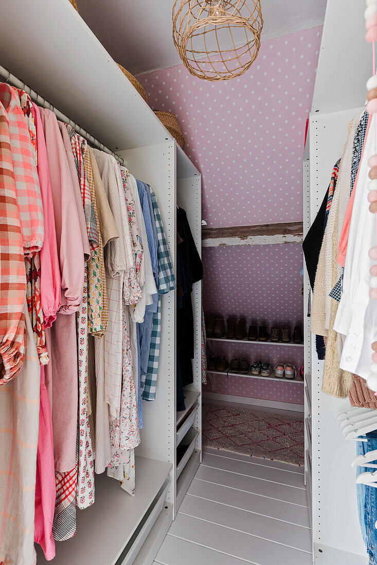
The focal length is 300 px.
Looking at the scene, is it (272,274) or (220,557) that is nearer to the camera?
(220,557)

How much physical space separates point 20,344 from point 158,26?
5.27ft

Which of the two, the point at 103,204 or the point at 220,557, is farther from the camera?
the point at 220,557

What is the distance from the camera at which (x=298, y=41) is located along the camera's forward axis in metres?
1.48

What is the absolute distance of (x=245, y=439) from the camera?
2477 mm

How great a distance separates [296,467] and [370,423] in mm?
1367

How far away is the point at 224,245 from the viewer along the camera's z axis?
2473 millimetres

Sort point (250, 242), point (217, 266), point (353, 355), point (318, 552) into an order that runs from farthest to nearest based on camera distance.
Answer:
point (217, 266)
point (250, 242)
point (318, 552)
point (353, 355)

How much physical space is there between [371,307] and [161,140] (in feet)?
4.48

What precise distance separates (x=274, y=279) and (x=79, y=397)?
85.5 inches

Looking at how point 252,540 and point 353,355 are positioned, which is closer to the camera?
point 353,355

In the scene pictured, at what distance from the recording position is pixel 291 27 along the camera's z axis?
145 cm

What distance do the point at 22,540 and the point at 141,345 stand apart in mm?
899

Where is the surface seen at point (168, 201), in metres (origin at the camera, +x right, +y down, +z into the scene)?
(-0.11, -0.44, 1.62)

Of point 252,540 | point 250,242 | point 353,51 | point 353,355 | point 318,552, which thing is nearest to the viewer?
point 353,355

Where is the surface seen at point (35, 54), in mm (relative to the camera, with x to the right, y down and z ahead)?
(-480, -717, 949)

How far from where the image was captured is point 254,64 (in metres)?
1.58

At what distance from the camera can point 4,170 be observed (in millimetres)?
659

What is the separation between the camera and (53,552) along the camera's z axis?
2.67 ft

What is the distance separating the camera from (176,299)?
5.50ft

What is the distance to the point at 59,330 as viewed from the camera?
907mm

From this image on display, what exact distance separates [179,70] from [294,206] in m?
1.15

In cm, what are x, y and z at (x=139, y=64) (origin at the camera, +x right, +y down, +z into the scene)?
(-28, -123, 171)
